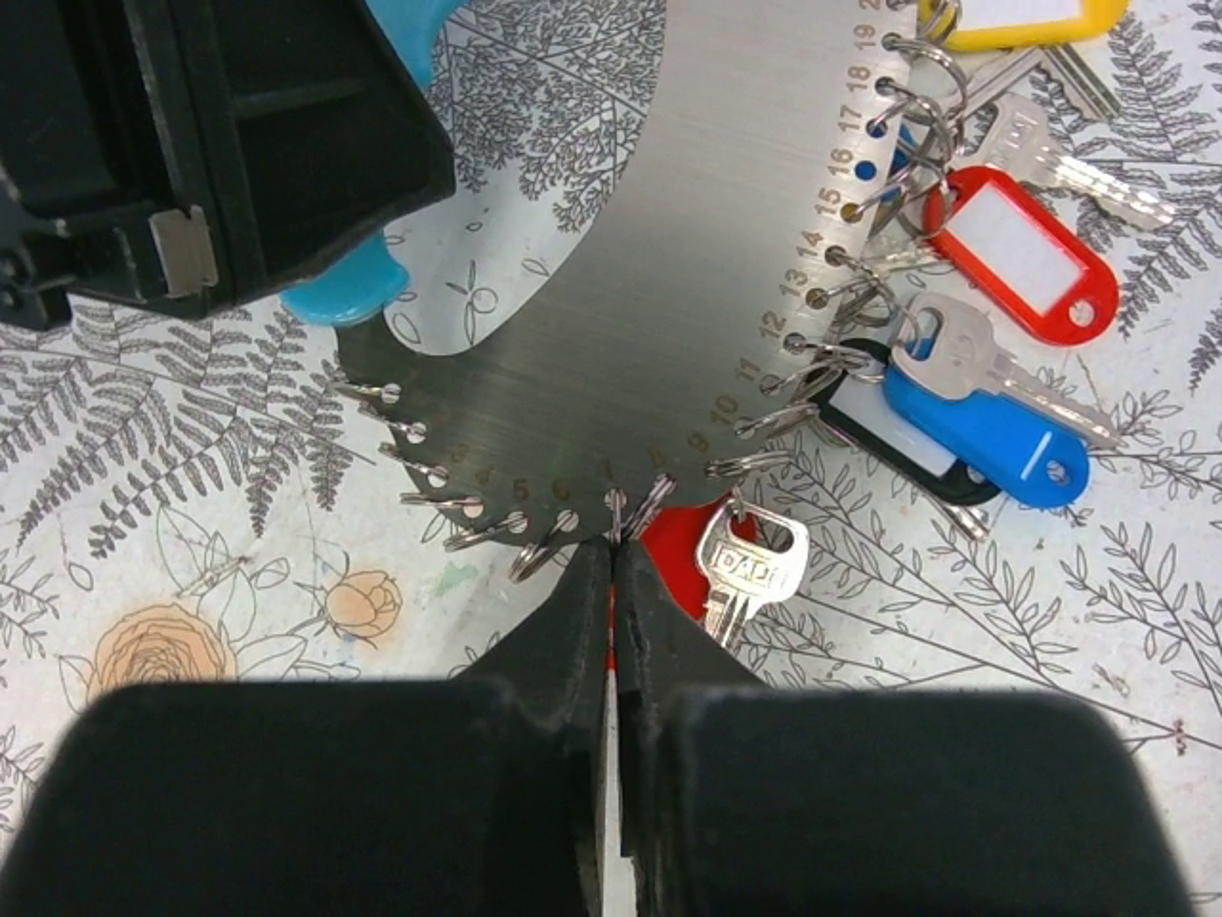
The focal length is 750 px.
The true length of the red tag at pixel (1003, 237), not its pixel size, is 4.4 centimetres.
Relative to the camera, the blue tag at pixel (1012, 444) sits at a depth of 15.8 centimetres.
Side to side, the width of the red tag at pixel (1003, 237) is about 2.3 centimetres.
